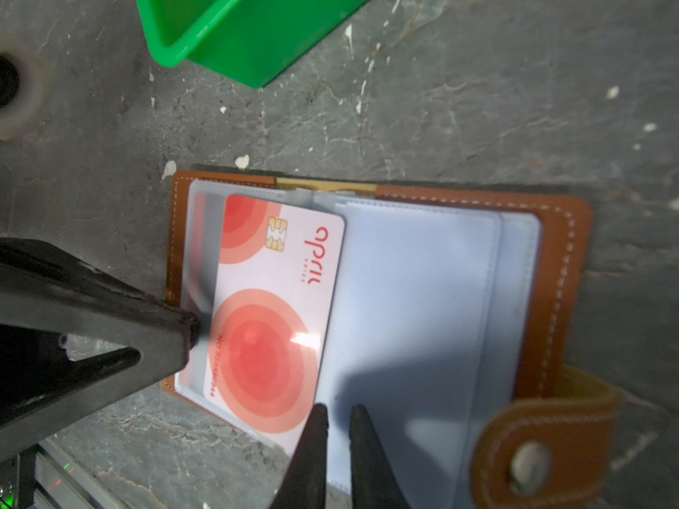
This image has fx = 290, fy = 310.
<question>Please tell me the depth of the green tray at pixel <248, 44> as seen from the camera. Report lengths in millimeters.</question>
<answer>97 mm.</answer>
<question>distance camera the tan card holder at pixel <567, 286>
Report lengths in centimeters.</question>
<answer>7 cm.</answer>
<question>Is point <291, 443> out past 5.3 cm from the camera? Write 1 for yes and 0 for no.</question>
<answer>1</answer>
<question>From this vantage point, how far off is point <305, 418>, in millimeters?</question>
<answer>105 mm.</answer>
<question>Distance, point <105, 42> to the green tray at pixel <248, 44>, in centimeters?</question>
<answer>15 cm.</answer>
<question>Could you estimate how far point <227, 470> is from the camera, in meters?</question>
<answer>0.14 m.</answer>
